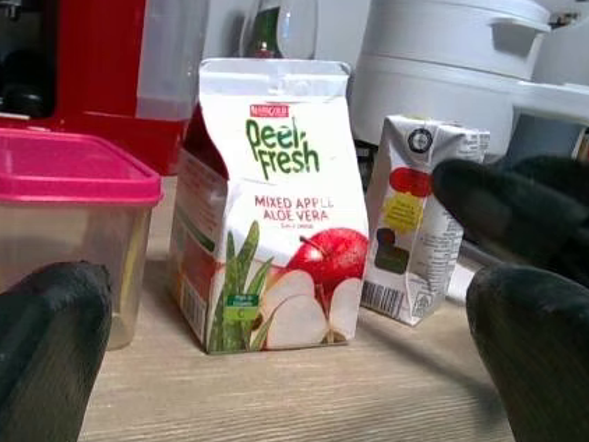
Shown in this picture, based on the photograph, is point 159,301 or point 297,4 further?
point 297,4

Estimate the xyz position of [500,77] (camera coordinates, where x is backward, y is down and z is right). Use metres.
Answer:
(-0.586, -0.144, 0.205)

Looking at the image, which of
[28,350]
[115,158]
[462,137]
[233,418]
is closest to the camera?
[28,350]

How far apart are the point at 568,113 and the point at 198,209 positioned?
1.601ft

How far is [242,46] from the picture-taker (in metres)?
0.645

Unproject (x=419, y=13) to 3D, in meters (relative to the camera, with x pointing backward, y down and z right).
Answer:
(-0.579, -0.207, 0.124)

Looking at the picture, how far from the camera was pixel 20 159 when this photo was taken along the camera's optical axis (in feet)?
0.619

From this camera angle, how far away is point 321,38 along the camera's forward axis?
2.513 ft

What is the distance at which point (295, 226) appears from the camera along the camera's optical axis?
22.1 centimetres

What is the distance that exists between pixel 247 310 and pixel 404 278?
99mm

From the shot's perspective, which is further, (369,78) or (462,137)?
(369,78)

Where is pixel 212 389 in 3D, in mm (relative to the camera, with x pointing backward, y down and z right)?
(-193, 58, -28)

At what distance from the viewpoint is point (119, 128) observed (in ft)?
1.549

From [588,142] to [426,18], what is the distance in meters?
0.299

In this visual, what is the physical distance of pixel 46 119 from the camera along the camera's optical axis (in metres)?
0.454

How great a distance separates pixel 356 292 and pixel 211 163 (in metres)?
0.081

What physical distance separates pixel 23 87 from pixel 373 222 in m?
0.338

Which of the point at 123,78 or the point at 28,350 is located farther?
the point at 123,78

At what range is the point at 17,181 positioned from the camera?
0.545 ft

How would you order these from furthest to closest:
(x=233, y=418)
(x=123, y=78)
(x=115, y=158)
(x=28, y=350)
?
(x=123, y=78)
(x=115, y=158)
(x=233, y=418)
(x=28, y=350)

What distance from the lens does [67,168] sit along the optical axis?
0.619ft

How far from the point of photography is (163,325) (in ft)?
0.754

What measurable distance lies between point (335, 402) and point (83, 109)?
0.354 m
